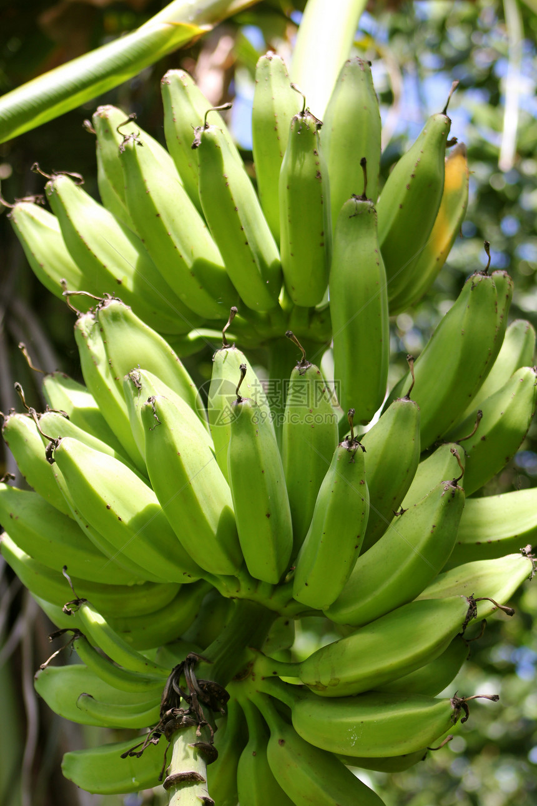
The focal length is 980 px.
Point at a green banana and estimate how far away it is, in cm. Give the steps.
Location: (358, 308)
Edge pixels: (363, 164), (363, 422)
Size in the image = 422 - 164 = 258 px
Real size ≈ 15.5 cm
Depth = focal length * real size / size in the image = 980 * 15.5 / 258 = 58.9 cm
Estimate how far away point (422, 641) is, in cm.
50.9
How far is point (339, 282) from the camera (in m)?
0.589
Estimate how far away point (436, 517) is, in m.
0.523
